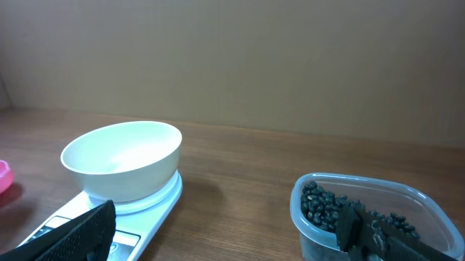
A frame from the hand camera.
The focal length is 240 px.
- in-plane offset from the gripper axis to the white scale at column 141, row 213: 12cm left / 17cm down
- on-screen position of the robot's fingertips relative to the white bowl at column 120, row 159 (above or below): below
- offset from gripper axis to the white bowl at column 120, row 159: 19cm left / 14cm down
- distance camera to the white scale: 32cm
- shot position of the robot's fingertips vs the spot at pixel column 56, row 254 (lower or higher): higher
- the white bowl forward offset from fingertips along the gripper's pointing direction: 27cm
